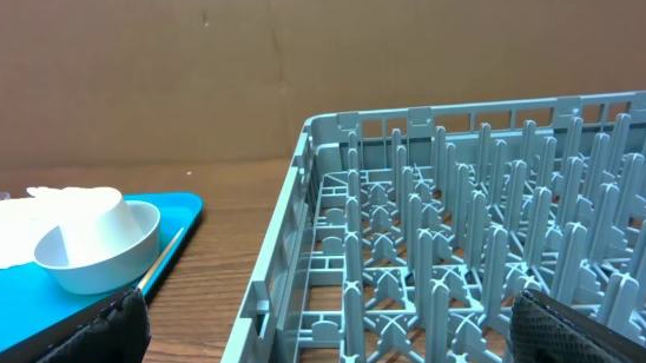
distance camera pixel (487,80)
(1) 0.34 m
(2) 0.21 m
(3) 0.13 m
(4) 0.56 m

(4) 0.56 m

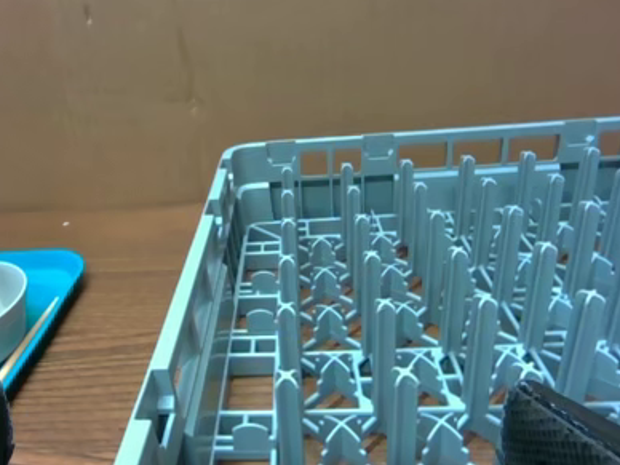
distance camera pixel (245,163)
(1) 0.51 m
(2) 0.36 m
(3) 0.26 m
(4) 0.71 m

(1) 0.51 m

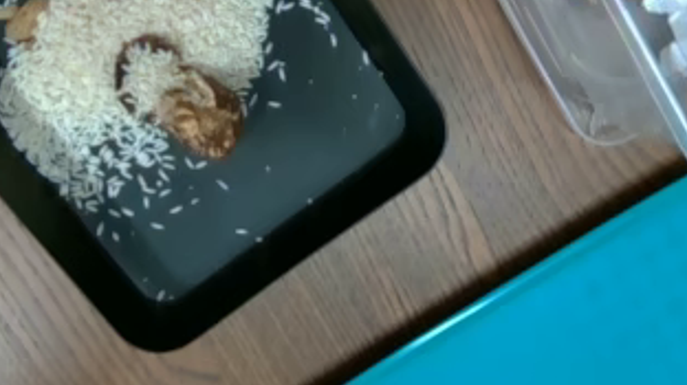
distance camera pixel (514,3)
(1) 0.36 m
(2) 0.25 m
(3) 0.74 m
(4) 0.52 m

(1) 0.36 m

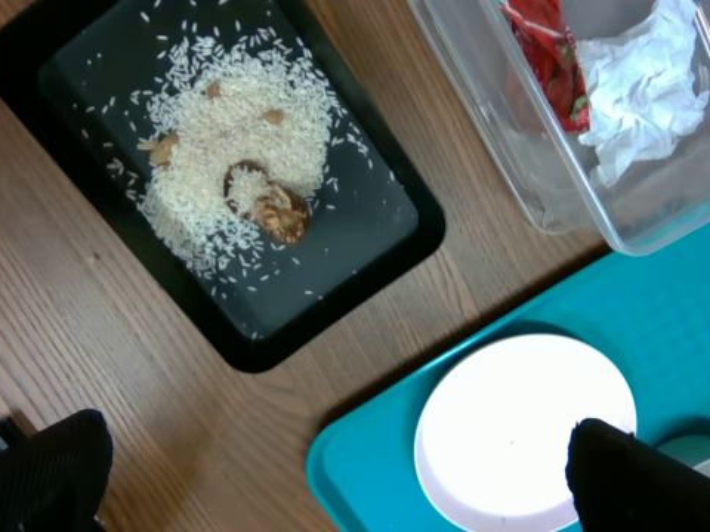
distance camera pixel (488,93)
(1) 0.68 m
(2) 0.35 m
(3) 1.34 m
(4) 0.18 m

(2) 0.35 m

